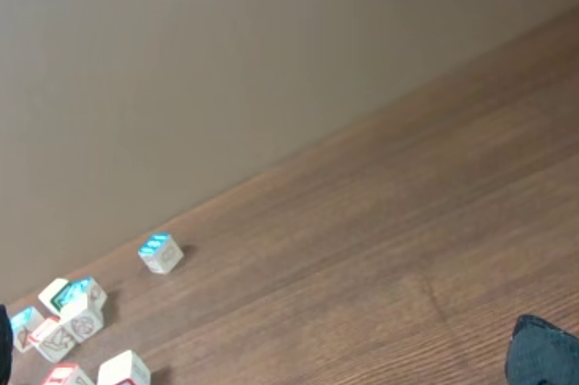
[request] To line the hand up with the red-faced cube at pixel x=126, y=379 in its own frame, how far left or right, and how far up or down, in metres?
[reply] left: 0.100 metres, down: 0.238 metres
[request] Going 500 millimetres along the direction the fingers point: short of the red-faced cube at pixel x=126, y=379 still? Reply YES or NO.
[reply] NO
